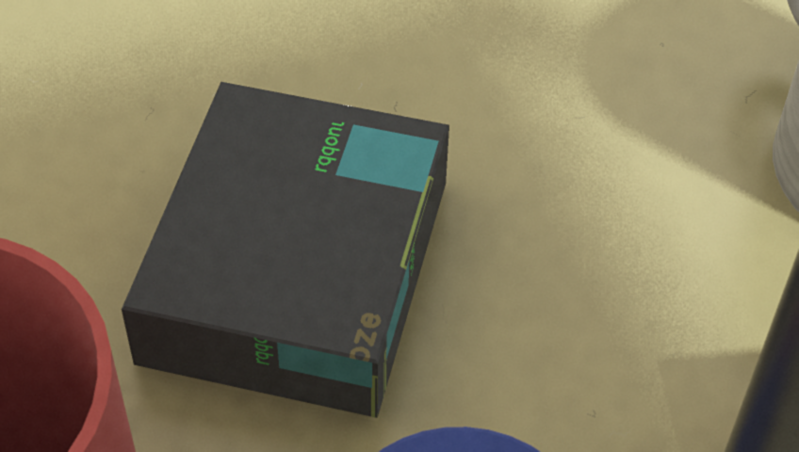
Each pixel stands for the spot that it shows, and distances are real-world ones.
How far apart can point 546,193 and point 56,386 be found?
0.596ft

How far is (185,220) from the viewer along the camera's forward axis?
448 mm

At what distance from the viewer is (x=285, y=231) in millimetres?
446

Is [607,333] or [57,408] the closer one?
[57,408]

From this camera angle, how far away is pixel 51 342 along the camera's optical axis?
37.1 cm

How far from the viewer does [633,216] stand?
0.491 m

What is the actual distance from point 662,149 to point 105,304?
19.2 cm

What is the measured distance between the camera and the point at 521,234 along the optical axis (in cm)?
48.6

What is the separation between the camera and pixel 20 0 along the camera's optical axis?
0.549 meters

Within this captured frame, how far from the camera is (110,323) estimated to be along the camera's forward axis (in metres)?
0.462

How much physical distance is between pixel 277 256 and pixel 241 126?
53 millimetres

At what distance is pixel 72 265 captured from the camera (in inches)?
18.72

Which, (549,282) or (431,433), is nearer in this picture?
(431,433)

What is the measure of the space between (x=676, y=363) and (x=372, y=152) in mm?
113

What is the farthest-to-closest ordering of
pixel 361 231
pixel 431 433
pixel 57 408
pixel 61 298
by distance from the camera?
pixel 361 231 > pixel 57 408 > pixel 61 298 > pixel 431 433

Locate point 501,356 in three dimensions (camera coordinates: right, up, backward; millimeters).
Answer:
(31, -39, -457)

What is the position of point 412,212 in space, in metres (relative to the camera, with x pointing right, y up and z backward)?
(0.004, 0.004, -0.452)

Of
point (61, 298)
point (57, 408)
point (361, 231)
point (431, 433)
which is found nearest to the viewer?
point (431, 433)

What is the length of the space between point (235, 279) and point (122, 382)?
0.160 feet

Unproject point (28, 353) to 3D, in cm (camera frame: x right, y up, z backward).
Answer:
(-9.3, -3.2, -38.0)

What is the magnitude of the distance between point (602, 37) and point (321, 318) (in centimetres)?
17.7

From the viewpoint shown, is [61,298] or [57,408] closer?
[61,298]

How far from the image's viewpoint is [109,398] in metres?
0.324
